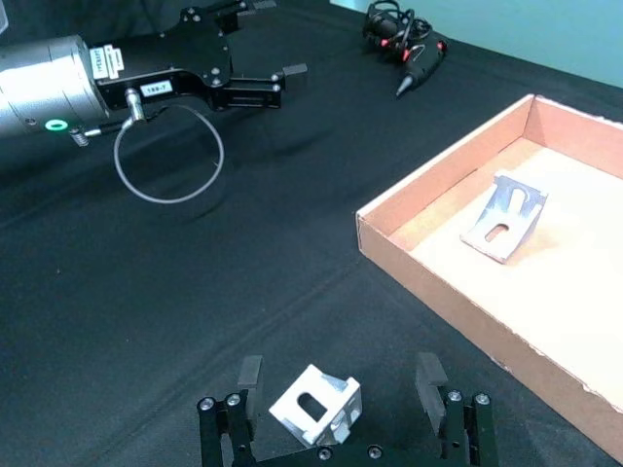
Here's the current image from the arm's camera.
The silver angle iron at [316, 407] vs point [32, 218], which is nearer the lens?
silver angle iron at [316, 407]
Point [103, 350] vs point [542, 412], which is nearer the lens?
point [542, 412]
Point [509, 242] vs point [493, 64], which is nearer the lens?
point [509, 242]
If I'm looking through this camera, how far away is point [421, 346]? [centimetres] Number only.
23.1
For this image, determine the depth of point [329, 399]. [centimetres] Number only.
20.9
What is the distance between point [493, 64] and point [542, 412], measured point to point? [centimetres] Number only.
38.6
